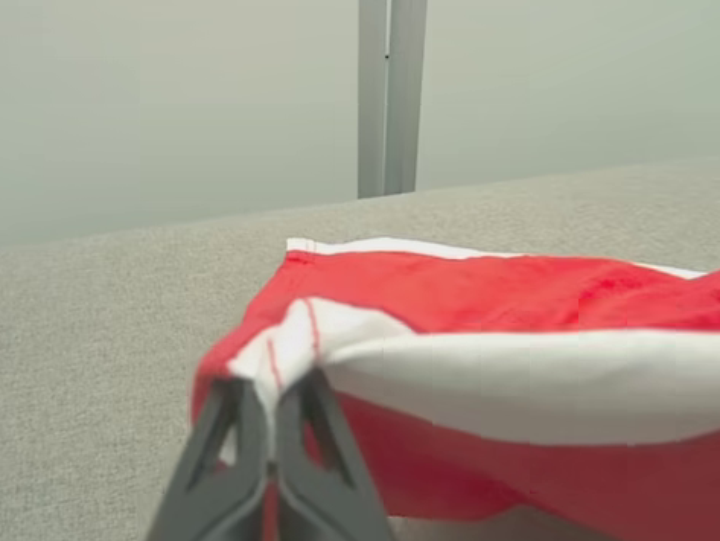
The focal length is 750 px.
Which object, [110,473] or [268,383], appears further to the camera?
[110,473]

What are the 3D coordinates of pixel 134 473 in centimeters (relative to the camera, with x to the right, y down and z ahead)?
(-9.2, 8.3, 28.8)

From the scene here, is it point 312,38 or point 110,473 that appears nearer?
point 110,473

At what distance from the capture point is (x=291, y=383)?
9.5cm

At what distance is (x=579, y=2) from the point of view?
89.0 centimetres

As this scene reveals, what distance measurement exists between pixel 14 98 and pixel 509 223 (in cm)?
51.5

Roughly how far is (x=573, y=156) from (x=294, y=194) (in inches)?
13.84

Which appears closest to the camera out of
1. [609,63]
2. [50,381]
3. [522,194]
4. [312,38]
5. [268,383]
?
[268,383]

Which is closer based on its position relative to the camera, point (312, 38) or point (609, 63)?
point (312, 38)

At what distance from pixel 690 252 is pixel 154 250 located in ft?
1.063

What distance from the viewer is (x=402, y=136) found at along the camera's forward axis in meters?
0.890

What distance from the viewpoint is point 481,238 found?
48.2cm

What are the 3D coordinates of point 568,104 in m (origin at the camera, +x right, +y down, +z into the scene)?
(0.239, -0.192, 0.941)

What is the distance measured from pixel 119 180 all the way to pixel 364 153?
0.281m

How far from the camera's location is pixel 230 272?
442 mm

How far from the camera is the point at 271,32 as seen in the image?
2.587 feet

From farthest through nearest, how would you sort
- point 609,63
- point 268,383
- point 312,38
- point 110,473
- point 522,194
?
point 609,63
point 312,38
point 522,194
point 110,473
point 268,383

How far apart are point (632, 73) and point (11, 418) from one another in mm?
845

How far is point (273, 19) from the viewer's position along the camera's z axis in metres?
0.783

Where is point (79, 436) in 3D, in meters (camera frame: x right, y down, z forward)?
(-0.122, 0.072, 0.305)

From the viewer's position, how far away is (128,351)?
36.2 cm

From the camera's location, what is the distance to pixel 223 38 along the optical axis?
2.534ft

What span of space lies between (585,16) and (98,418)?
0.768 metres
